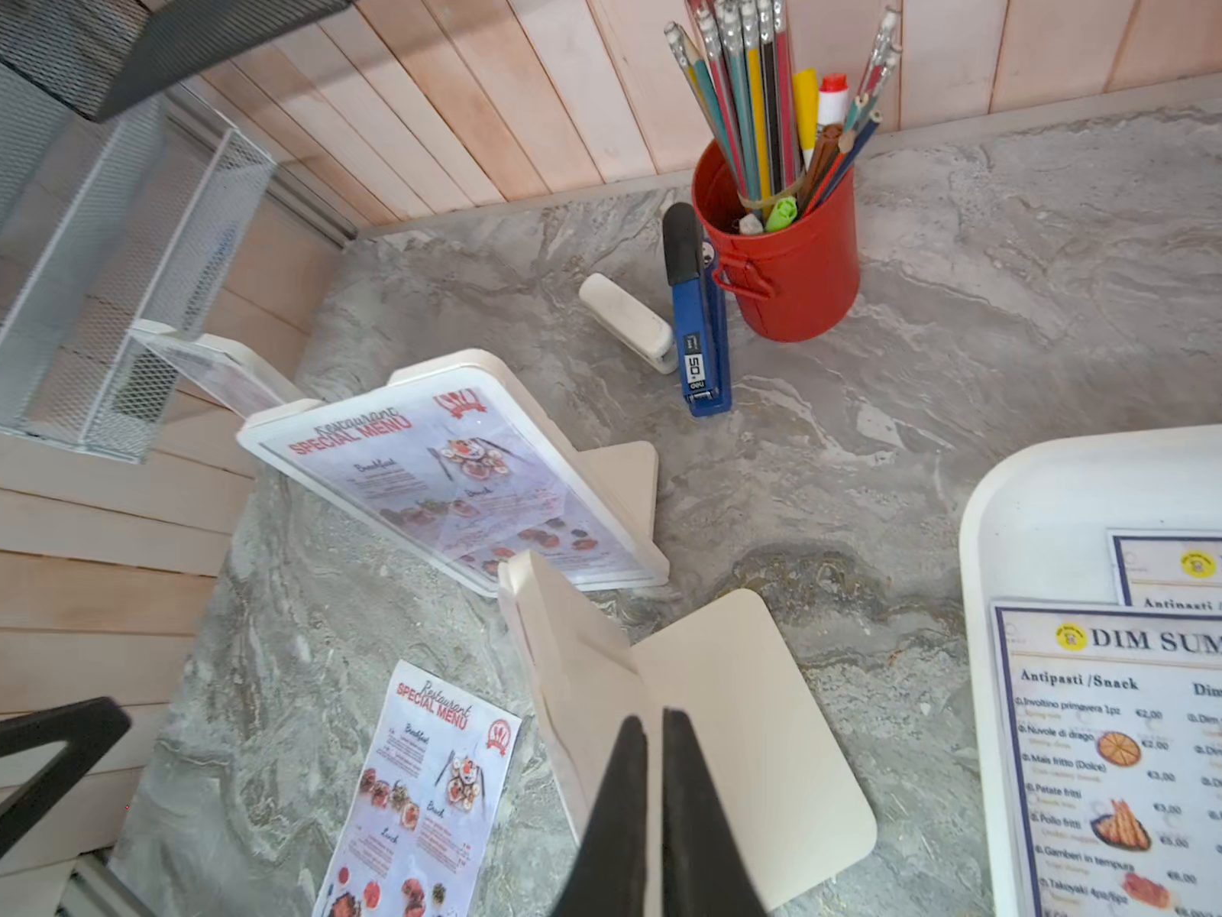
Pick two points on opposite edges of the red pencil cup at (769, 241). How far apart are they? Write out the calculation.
True size ≈ 9.1 cm
Endpoints: (713, 245), (855, 235)
Apparent size = √((855 − 713)² + (245 − 235)²) = 142 px
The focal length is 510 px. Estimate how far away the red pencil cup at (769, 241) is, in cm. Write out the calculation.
Depth = focal length × true size / apparent size = 510 × 9.1 / 142 = 32.7 cm
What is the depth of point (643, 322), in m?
0.413
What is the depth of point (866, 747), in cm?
30.0
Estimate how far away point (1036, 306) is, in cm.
33.3
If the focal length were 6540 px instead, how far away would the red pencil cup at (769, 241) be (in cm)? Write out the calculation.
Depth = focal length × true size / apparent size = 6540 × 9.1 / 142 = 419.1 cm
